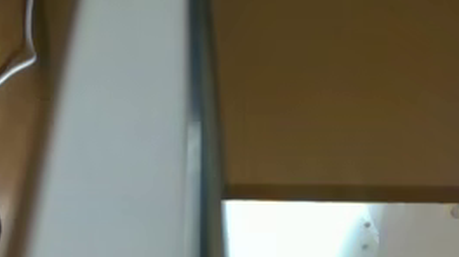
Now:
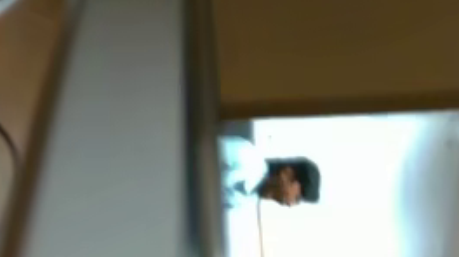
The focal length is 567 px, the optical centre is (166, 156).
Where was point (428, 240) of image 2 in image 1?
out of view
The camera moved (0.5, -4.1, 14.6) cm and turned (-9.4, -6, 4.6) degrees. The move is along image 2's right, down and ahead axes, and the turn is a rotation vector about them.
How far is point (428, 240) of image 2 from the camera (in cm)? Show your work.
In image 1: out of view, so can't triangulate
Depth by eye: about 288.9 cm
